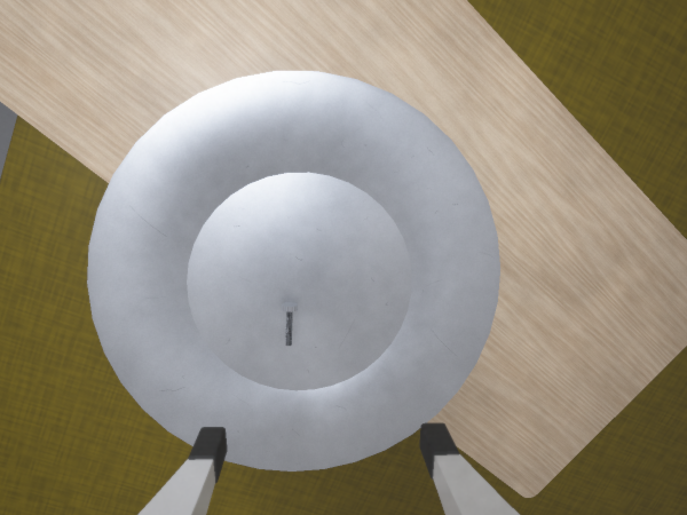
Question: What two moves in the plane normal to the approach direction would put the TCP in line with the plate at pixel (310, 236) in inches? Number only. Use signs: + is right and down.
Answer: -0.2, -2.0

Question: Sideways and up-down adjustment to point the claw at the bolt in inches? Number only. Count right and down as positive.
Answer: -0.7, -0.3

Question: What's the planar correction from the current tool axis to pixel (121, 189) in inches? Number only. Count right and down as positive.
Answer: -4.1, -3.1

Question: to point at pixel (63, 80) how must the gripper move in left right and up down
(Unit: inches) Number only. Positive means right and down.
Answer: -5.4, -5.3

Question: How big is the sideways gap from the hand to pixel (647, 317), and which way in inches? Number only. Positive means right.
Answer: +8.8

